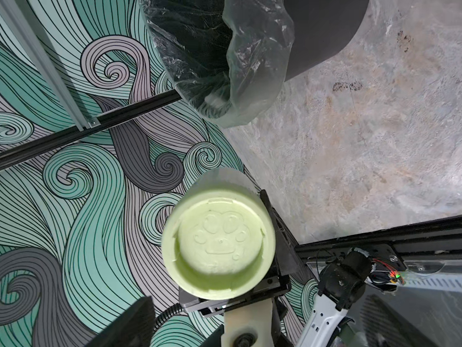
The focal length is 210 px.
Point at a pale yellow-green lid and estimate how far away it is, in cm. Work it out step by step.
Position in the image: (218, 244)
Endpoints: (176, 282), (259, 199)
Apparent size = √((259 - 176)² + (282 - 199)²) = 117 px
Real size ≈ 7.8 cm
Distance from the camera = focal length × real size / apparent size = 210 × 7.8 / 117 = 14.0 cm
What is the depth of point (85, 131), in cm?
70.1
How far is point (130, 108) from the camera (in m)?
0.77
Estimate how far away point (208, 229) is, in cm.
14.9
